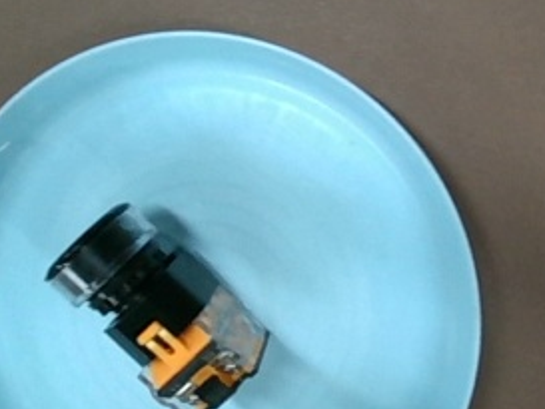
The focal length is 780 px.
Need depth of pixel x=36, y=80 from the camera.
10.2 in
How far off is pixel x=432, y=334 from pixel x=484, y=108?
3.0 in
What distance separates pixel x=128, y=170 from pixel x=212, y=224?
1.3 in
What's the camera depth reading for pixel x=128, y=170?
10.7 in
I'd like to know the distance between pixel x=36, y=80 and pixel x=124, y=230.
2.3 in
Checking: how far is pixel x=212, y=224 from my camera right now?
10.5 in
